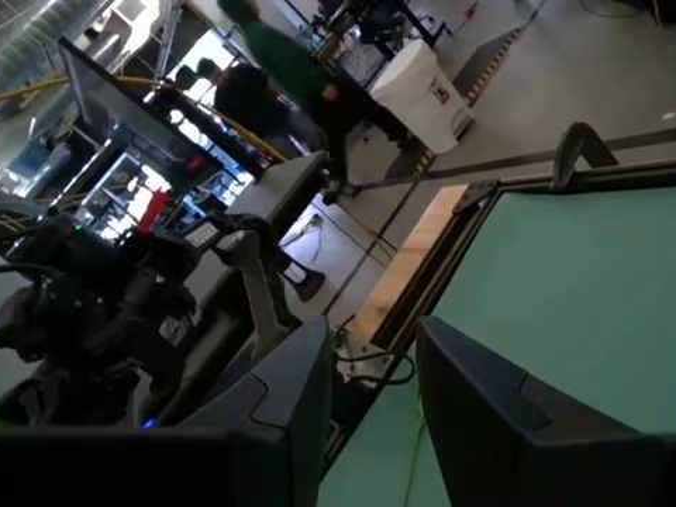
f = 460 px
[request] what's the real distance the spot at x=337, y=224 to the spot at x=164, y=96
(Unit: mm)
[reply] Around 2459 mm.
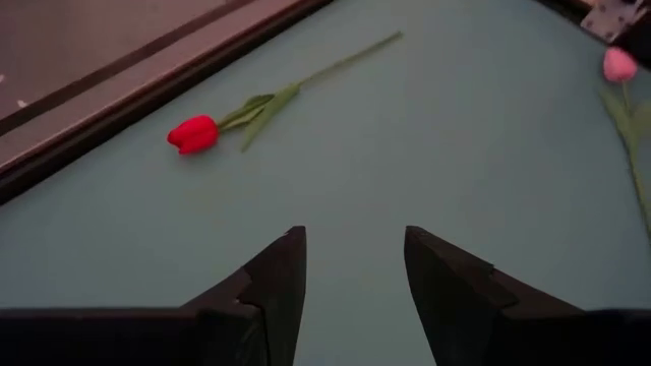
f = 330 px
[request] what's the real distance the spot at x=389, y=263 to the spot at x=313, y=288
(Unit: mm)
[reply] Around 74 mm.
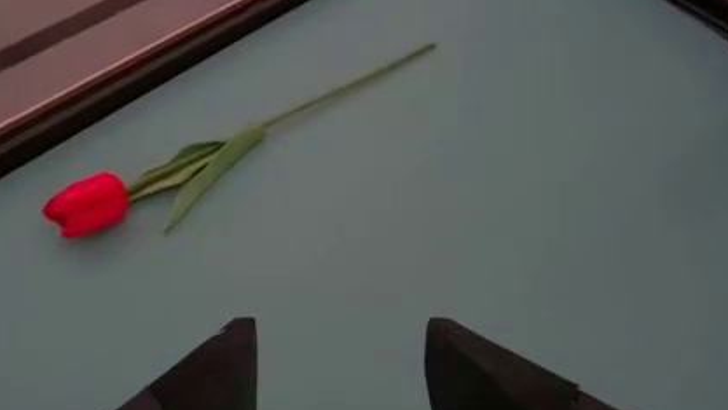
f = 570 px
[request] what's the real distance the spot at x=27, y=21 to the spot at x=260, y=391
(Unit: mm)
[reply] Around 1725 mm.
